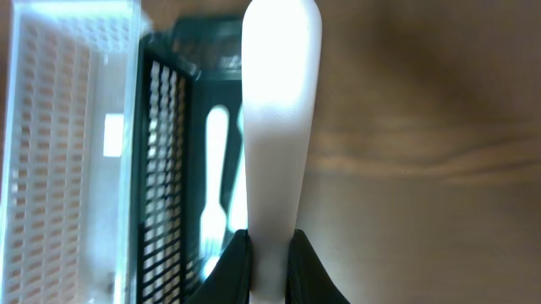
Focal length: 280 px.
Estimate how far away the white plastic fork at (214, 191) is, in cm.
31.2
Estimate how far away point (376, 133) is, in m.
0.284
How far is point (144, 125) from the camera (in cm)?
23.7
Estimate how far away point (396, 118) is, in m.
0.281
